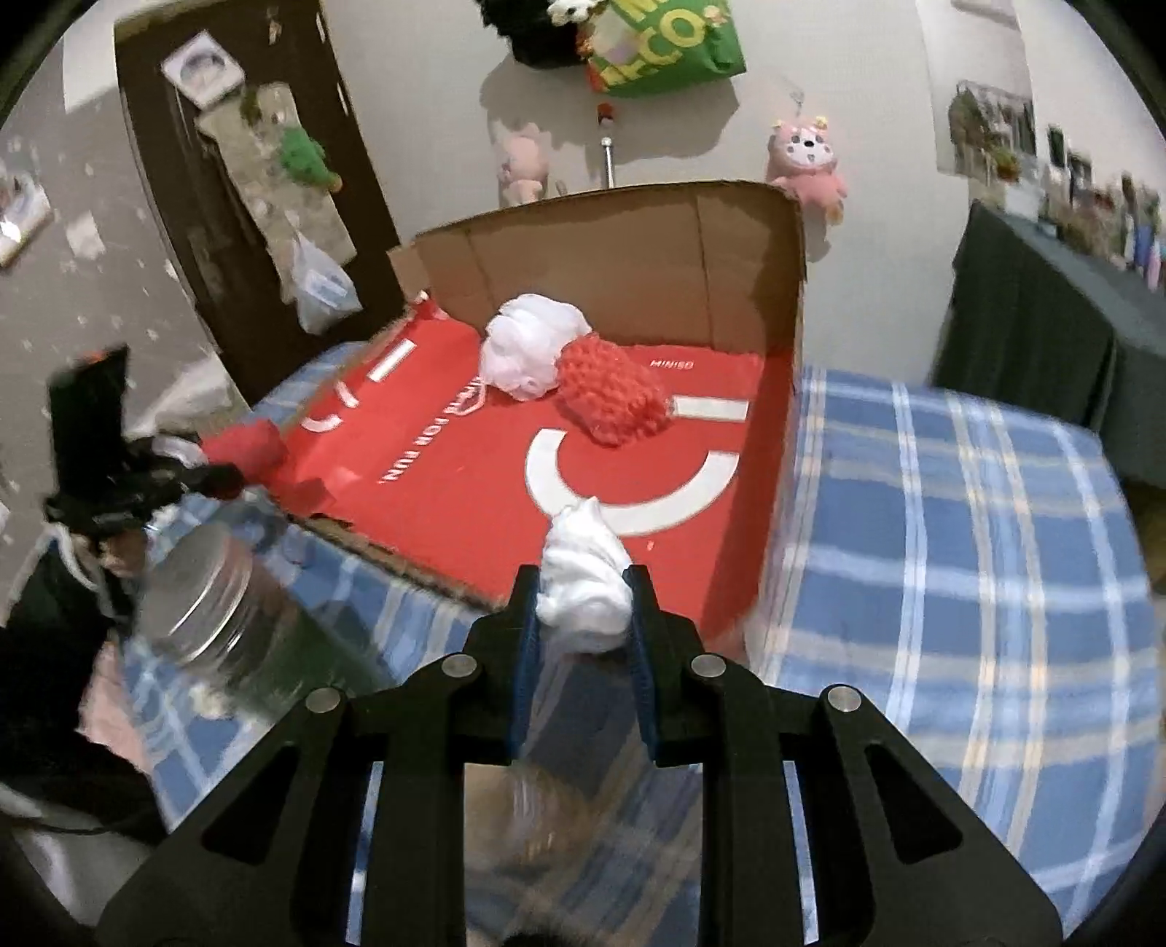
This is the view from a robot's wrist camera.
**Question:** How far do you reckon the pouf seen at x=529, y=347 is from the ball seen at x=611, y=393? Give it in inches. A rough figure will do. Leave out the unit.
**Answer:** 3

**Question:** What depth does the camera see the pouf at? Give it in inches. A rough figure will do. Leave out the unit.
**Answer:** 13

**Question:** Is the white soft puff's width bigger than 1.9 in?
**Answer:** No

